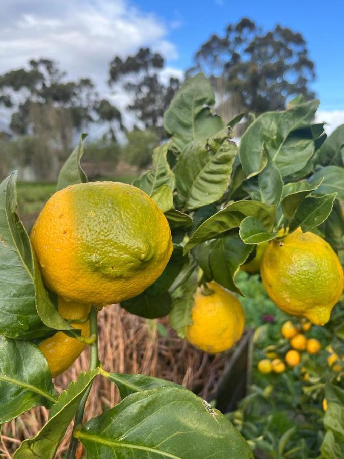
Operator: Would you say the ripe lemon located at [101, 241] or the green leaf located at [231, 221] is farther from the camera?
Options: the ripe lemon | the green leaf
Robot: the green leaf
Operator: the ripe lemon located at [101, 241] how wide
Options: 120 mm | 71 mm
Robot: 71 mm
